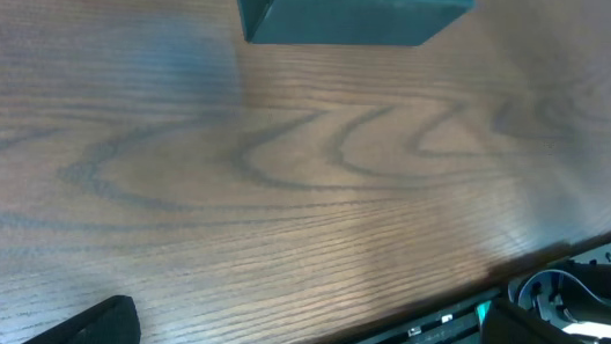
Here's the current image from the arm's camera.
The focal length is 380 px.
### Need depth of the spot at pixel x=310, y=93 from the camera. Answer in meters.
0.359m

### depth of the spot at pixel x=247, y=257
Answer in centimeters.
30.6cm

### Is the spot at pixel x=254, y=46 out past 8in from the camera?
yes

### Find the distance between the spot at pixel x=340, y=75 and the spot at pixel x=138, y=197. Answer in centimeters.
21.9cm

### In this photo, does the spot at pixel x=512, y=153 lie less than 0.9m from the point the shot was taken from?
yes

